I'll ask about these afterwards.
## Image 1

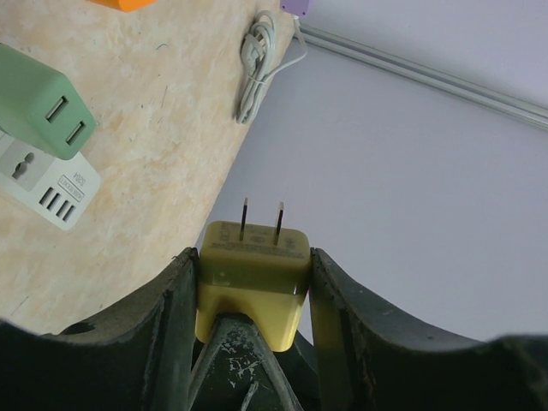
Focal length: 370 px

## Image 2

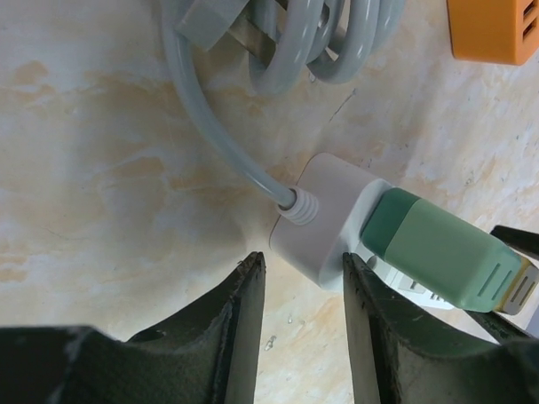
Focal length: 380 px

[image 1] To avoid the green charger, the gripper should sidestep right.
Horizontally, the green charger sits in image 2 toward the right.
